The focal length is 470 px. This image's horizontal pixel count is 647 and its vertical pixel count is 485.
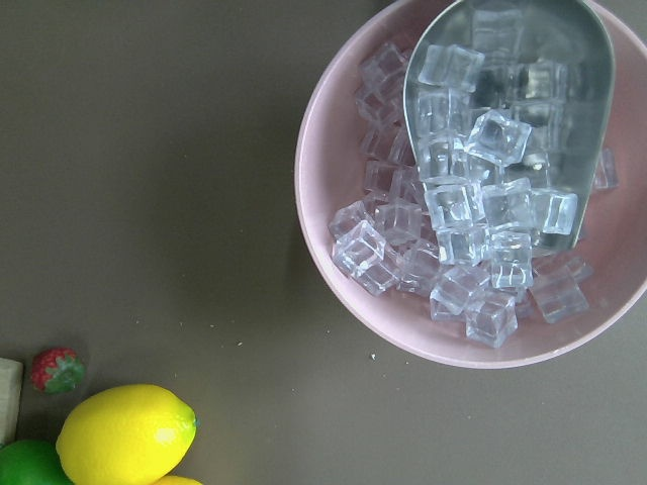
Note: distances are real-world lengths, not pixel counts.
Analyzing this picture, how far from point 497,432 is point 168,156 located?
0.317 m

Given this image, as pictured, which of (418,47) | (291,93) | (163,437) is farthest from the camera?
(291,93)

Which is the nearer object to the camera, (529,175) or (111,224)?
(529,175)

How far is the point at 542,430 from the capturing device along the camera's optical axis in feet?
1.134

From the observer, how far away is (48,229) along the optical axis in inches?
13.63

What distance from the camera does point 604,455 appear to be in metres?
0.345

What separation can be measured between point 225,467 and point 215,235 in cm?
17.6

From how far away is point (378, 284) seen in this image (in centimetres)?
27.9

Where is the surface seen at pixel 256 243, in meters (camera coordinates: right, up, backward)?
(-0.050, -0.001, -0.343)

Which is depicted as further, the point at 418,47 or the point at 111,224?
the point at 111,224

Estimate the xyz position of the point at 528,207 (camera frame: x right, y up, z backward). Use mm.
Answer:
(107, 18, -246)

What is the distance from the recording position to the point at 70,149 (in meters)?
0.341

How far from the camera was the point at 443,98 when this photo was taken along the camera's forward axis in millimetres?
247

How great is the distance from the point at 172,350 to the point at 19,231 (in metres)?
0.144

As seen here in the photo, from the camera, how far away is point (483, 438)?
347mm

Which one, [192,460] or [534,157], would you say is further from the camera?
[192,460]

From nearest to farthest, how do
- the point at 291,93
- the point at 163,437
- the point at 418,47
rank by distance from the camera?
the point at 418,47
the point at 163,437
the point at 291,93

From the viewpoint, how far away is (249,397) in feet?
1.150

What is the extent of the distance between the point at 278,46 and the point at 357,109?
8.6 centimetres

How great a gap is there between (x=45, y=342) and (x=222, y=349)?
0.441 feet

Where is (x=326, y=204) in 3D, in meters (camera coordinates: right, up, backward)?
(0.001, 0.022, -0.284)

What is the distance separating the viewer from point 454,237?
10.11 inches

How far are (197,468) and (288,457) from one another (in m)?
0.070
